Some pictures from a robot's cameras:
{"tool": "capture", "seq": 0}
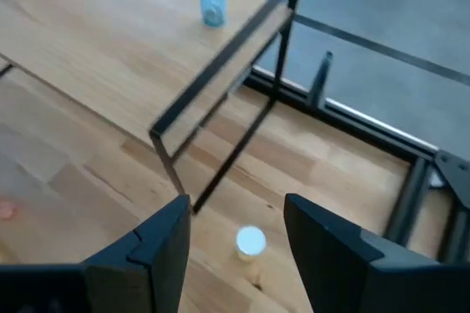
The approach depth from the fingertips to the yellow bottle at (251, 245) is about 0.117 meters.
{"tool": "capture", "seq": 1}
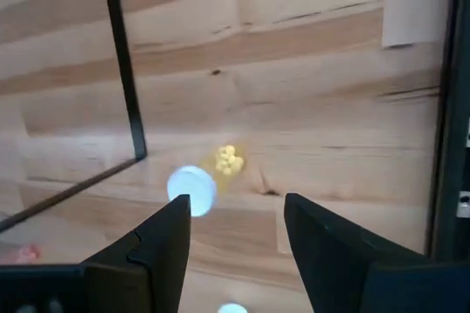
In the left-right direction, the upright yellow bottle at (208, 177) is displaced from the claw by 0.014 meters to the left.
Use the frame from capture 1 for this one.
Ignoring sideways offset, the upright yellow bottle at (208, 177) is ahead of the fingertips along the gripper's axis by 0.034 meters.
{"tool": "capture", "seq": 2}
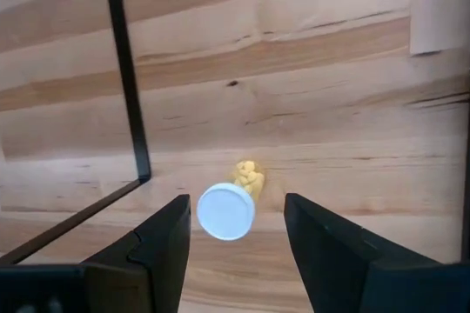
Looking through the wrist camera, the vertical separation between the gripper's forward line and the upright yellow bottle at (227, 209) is 0.012 meters down.
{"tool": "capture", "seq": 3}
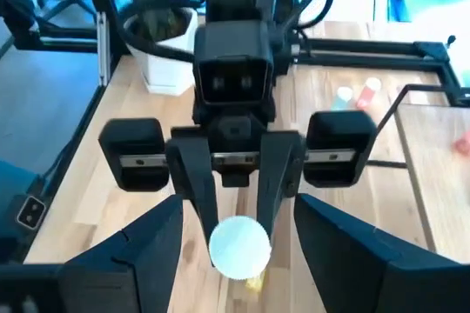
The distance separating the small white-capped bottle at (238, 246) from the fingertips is 0.021 meters.
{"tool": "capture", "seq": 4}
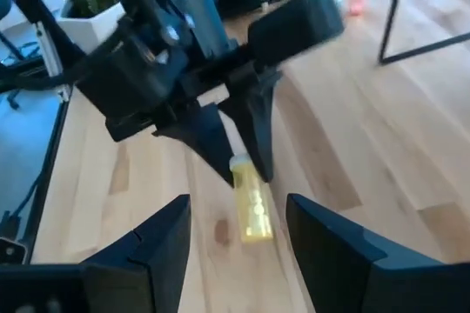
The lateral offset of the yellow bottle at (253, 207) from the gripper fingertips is 0.021 meters to the right.
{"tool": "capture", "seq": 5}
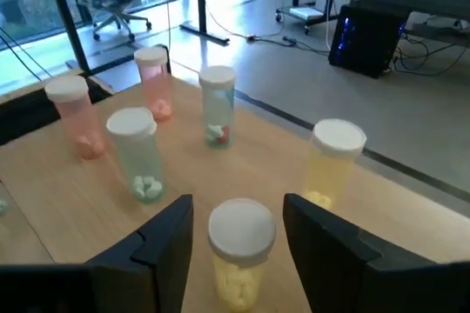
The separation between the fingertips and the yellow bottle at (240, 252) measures 0.018 meters.
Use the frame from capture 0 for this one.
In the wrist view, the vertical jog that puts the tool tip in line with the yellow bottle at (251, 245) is 0.110 meters down.
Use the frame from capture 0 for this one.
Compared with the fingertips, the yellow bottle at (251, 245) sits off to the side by 0.021 meters to the right.
